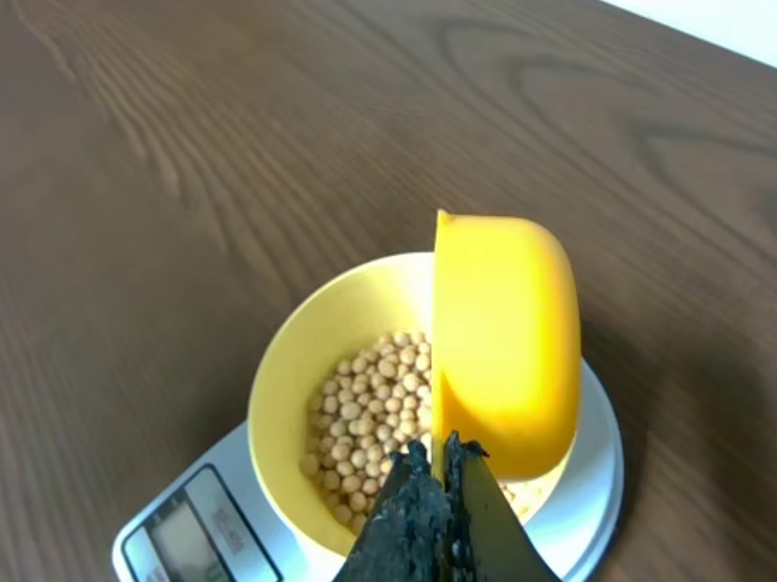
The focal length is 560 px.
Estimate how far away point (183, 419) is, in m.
0.30
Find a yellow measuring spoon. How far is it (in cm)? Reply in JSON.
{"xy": [506, 342], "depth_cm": 11.0}
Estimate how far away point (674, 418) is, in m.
0.26
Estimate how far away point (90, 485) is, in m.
0.29
